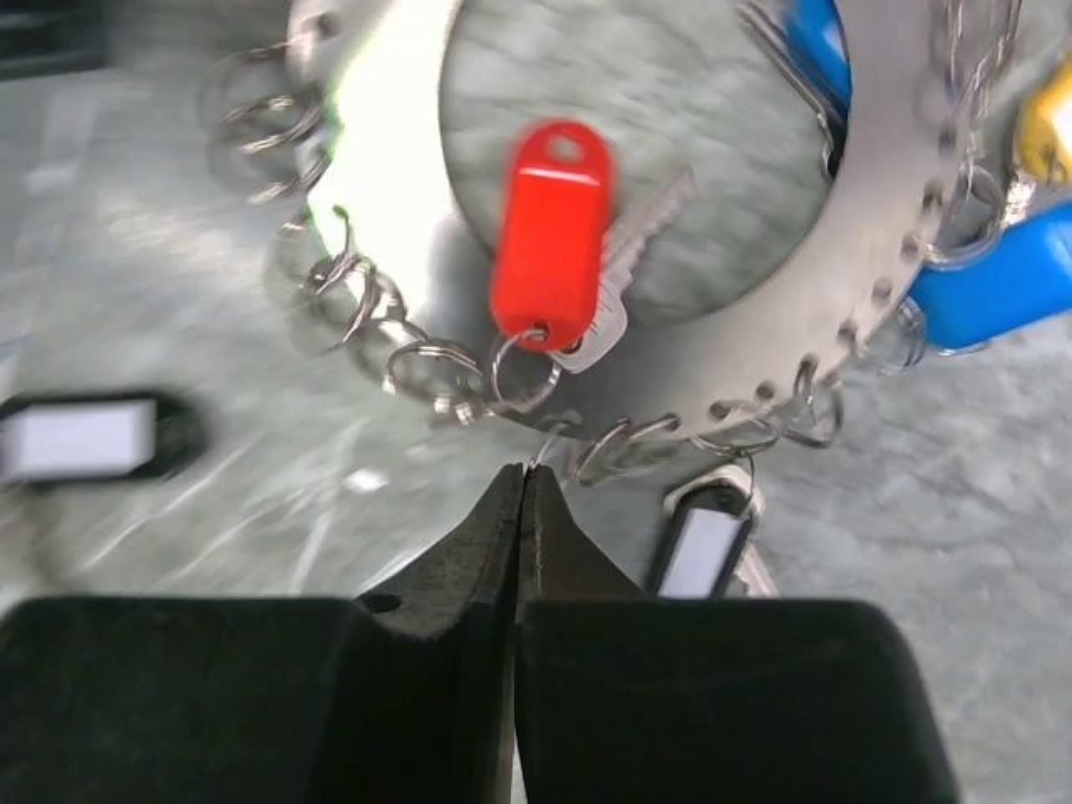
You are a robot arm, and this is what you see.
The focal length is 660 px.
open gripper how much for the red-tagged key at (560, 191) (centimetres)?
My estimate is 2.0cm.
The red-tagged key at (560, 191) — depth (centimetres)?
About 12.9cm from the camera.
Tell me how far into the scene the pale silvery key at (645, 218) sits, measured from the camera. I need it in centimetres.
14.9cm.
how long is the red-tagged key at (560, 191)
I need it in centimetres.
Roughly 4.7cm at its longest.
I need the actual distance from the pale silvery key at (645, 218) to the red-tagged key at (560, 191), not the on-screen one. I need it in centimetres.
My estimate is 2.7cm.
